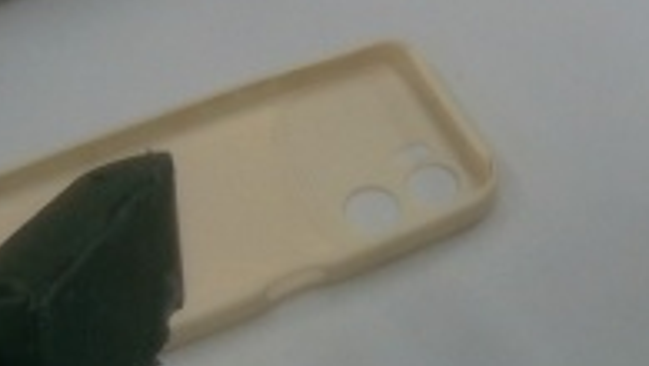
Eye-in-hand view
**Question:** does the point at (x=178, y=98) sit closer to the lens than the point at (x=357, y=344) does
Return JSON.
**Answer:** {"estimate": false}

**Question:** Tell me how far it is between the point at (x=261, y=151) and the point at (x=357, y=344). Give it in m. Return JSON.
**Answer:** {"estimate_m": 0.075}

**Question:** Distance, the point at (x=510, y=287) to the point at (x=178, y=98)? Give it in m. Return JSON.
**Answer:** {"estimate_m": 0.134}

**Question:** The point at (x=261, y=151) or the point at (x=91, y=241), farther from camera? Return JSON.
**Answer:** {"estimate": "point at (x=261, y=151)"}

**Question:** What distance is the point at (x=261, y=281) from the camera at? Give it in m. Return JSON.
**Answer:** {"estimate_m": 0.211}

